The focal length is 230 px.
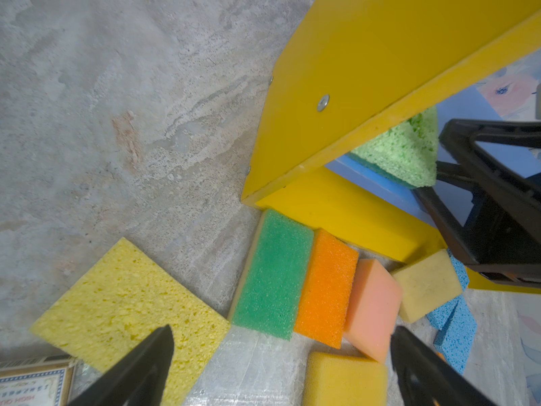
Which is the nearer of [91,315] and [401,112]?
[401,112]

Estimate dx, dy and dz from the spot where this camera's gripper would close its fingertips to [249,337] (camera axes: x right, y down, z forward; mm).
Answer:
(-25, 79, 143)

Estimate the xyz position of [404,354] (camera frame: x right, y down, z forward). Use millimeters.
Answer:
(49, 52, 79)

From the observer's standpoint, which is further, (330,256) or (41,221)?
(330,256)

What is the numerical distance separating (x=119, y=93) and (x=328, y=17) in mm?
202

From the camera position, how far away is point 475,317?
1.485ft

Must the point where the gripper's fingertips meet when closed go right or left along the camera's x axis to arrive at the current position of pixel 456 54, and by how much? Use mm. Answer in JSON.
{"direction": "right", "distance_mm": 60}

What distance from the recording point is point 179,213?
0.23 metres

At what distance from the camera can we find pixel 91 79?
0.22 metres

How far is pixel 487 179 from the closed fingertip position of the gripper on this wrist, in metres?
0.13

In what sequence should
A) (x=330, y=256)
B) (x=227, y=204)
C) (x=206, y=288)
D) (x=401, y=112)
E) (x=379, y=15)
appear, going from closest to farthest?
(x=401, y=112) → (x=379, y=15) → (x=206, y=288) → (x=227, y=204) → (x=330, y=256)

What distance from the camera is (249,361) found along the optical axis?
0.757ft

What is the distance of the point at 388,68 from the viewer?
0.345 ft

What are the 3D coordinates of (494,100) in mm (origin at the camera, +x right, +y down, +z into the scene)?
(605, -256, 588)

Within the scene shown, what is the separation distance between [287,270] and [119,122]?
0.21m

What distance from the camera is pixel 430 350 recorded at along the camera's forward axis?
7.3 centimetres

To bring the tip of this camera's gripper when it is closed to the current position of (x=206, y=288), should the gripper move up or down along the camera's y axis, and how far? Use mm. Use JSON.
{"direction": "down", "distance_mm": 26}

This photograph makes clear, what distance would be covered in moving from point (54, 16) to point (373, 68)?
0.911ft

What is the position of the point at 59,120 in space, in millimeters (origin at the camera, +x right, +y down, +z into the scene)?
(-177, -65, 201)

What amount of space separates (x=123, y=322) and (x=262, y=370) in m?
0.14

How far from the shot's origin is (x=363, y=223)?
334 mm

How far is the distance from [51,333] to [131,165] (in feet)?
0.43

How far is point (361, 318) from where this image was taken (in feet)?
0.90

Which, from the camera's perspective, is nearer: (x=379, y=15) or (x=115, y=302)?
(x=379, y=15)

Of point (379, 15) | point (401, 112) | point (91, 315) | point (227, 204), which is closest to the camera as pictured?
point (401, 112)

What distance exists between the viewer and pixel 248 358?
231 mm

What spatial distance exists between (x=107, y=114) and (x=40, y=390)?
201 mm
